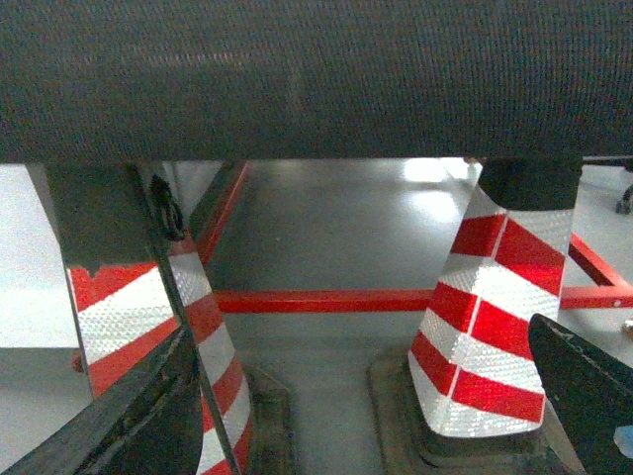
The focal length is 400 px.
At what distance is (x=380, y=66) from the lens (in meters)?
0.117

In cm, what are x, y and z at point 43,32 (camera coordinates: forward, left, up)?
(11.6, 8.2, 6.3)

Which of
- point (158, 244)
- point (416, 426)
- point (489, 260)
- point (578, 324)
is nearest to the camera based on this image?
point (158, 244)

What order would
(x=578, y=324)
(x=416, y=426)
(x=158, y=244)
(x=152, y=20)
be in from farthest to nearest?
(x=578, y=324), (x=416, y=426), (x=158, y=244), (x=152, y=20)

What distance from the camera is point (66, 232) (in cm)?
41.0

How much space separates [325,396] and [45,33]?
0.836 meters

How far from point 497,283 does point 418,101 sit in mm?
497

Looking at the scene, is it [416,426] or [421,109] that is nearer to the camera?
[421,109]

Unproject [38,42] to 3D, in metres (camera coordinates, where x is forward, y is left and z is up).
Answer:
(0.116, 0.084, 0.060)

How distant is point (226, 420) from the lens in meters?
0.581

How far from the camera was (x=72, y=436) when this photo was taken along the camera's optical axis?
0.072 m

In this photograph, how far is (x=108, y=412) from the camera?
0.249 feet

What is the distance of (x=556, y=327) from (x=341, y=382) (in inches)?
32.67

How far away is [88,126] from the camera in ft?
0.426

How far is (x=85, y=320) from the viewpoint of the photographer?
0.451 metres

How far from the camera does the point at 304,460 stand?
29.41 inches

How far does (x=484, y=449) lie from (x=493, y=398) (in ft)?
0.394

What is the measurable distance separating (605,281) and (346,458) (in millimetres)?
755

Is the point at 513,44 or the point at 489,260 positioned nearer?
the point at 513,44

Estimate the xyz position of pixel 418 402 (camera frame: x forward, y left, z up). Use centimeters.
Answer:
(75.2, -17.5, -29.3)

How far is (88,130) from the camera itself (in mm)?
130

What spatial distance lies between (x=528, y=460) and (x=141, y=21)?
0.847 m
